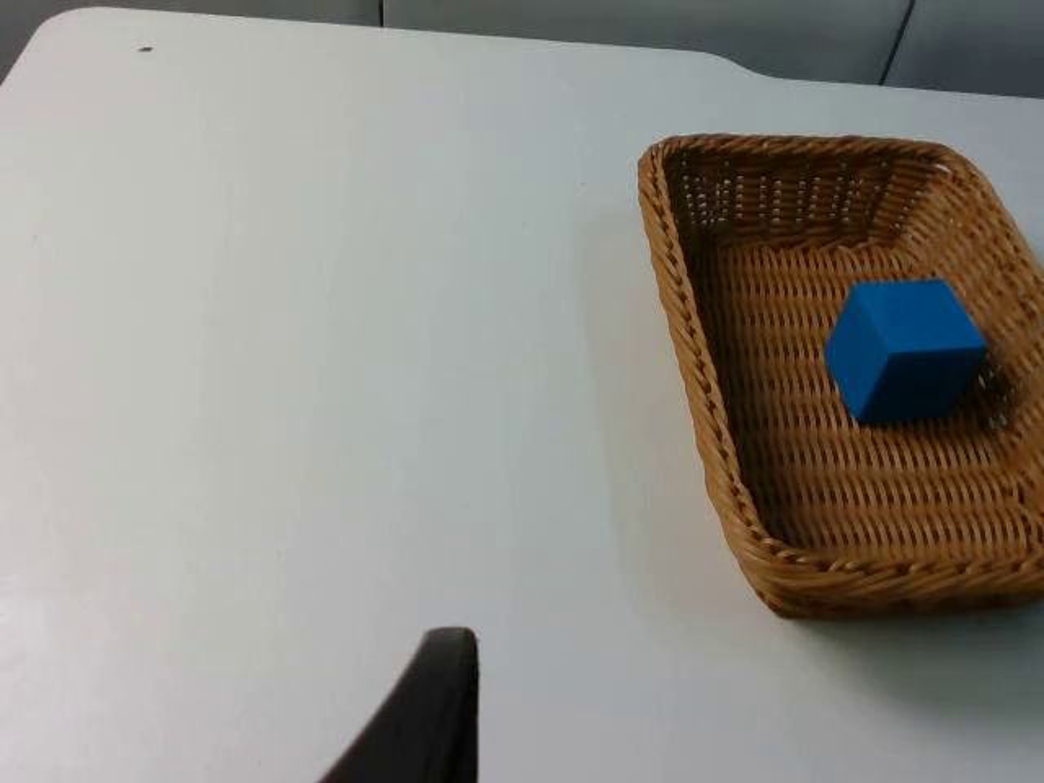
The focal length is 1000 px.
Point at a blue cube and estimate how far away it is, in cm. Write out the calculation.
Location: (906, 346)
Edges: (825, 356), (985, 349)
Size in the image = √((985 - 825)² + (356 - 349)²) = 160 px
Physical size ≈ 7.8 cm
Distance from the camera = focal length × physical size / size in the image = 1000 × 7.8 / 160 = 48.8 cm
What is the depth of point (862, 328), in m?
0.495
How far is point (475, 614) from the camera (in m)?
0.439
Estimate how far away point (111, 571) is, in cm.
43.9
